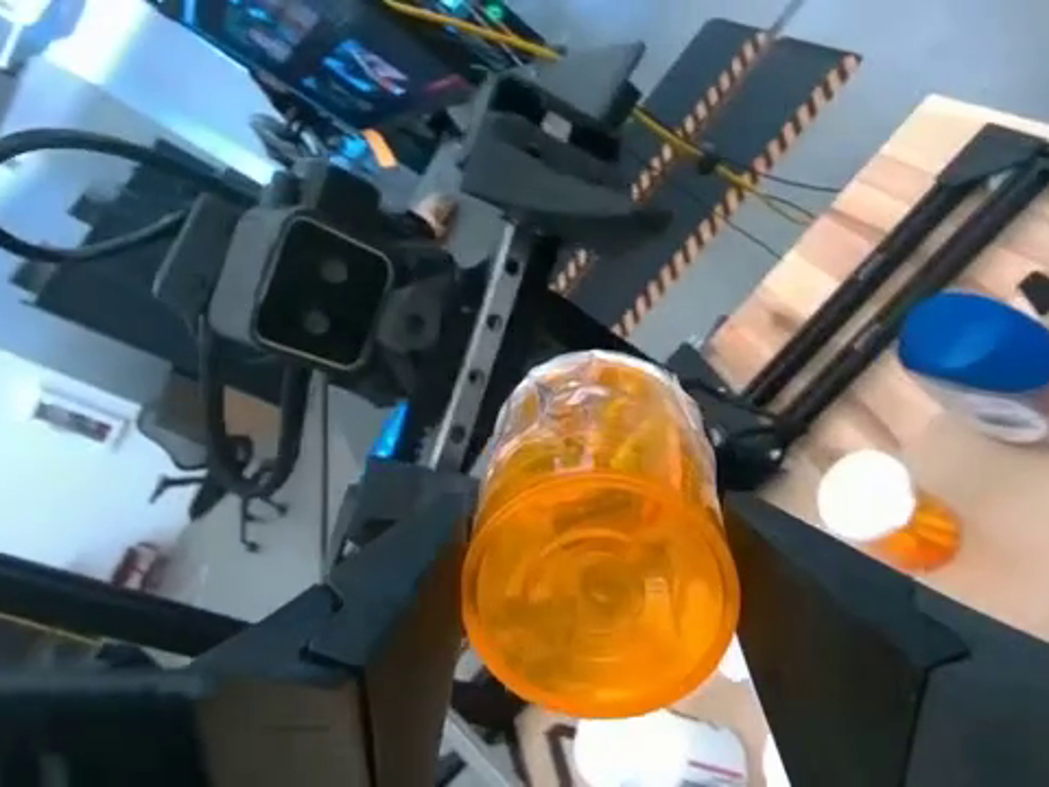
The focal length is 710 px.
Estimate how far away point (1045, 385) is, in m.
0.307
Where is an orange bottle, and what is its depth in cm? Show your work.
Pixel: (599, 582)
Opposite edges: (475, 534), (722, 534)
Size in pixels = 722 - 475 = 247 px
True size ≈ 3.1 cm
Distance = focal length × true size / size in pixels = 710 × 3.1 / 247 = 8.9 cm
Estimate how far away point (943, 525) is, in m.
0.357
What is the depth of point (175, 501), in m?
4.461
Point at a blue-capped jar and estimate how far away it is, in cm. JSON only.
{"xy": [984, 357], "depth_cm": 30.5}
